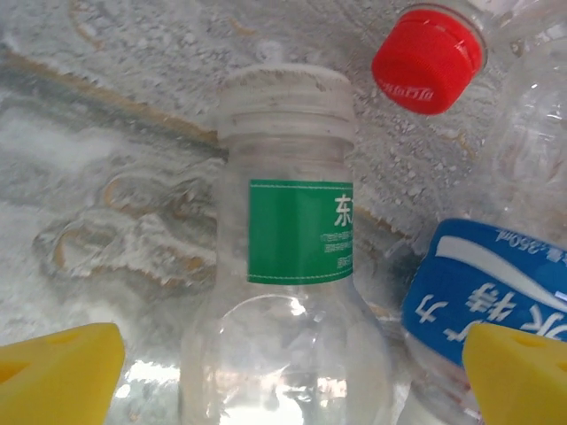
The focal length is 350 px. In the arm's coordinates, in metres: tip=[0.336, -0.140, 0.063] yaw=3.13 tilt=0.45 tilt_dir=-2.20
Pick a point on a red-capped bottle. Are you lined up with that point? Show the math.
Red-capped bottle: at (434, 52)
Spot straight below the gripper: (260, 290)
Offset right in the image ≈ 0.043 m
Offset up in the image ≈ 0.080 m
Image right, in the arm's axes = (cos(yaw), sin(yaw)) = (cos(3.13), sin(3.13)) = (-1.000, 0.012)
Image up, in the arm's axes = (-sin(yaw), cos(yaw)) = (-0.012, -1.000)
Move = offset right × image right + offset up × image up = 0.043 × (-1.000, 0.012) + 0.080 × (-0.012, -1.000) = (-0.044, -0.079) m
New position = tip + move = (0.336, -0.140) + (-0.044, -0.079) = (0.292, -0.219) m
Distance to move = √((-0.044)² + (-0.079)²) = 0.090 m
Lined up (within 0.02 m)? 0.090 ≥ 0.02, so no
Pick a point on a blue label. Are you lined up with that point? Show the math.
Blue label: at (481, 274)
Spot straight below the gripper: (260, 290)
Offset right in the image ≈ 0.060 m
Offset up in the image ≈ 0.015 m
Image right, in the arm's axes = (cos(yaw), sin(yaw)) = (cos(3.13), sin(3.13)) = (-1.000, 0.012)
Image up, in the arm's axes = (-sin(yaw), cos(yaw)) = (-0.012, -1.000)
Move = offset right × image right + offset up × image up = 0.060 × (-1.000, 0.012) + 0.015 × (-0.012, -1.000) = (-0.060, -0.014) m
New position = tip + move = (0.336, -0.140) + (-0.060, -0.014) = (0.276, -0.154) m
Distance to move = √((-0.060)² + (-0.014)²) = 0.062 m
Lined up (within 0.02 m)? 0.062 ≥ 0.02, so no
